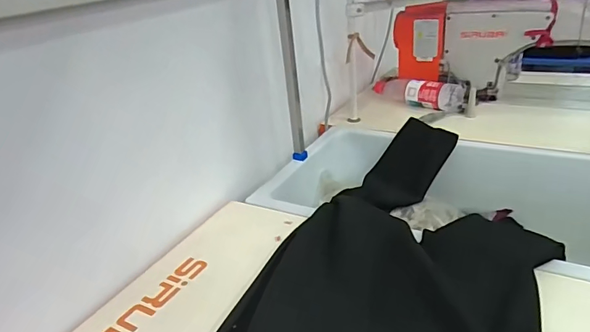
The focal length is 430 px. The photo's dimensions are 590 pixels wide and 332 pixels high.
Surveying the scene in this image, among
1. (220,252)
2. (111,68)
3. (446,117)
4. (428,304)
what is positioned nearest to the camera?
(428,304)

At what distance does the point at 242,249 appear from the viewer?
0.630 metres

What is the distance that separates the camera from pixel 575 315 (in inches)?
18.23

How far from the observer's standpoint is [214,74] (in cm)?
71.6

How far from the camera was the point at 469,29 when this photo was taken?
101.4 cm

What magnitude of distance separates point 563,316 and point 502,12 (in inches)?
28.58

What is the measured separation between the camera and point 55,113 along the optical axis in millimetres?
482

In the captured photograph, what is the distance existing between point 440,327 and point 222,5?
1.842ft

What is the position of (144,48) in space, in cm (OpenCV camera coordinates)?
(-20.4, -15.9, 58.5)

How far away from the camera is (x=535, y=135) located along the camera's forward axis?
0.898m

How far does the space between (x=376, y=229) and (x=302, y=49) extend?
487 millimetres

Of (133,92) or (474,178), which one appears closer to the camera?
(133,92)

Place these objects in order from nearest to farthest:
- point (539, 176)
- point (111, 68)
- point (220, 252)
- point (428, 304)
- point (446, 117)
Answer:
point (428, 304)
point (111, 68)
point (220, 252)
point (539, 176)
point (446, 117)

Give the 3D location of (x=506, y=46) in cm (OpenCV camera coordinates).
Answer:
(47.6, -26.8, 97.3)

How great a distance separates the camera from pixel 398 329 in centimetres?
42.3

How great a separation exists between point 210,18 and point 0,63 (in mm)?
337

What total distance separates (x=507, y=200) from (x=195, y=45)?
25.99 inches

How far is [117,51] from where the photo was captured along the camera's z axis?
0.545m

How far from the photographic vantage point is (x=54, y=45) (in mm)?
462

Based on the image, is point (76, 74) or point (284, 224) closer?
point (76, 74)

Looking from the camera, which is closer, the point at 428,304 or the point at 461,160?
the point at 428,304

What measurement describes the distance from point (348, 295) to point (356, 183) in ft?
1.515

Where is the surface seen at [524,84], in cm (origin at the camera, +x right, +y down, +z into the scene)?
(59.0, -21.0, 111.4)
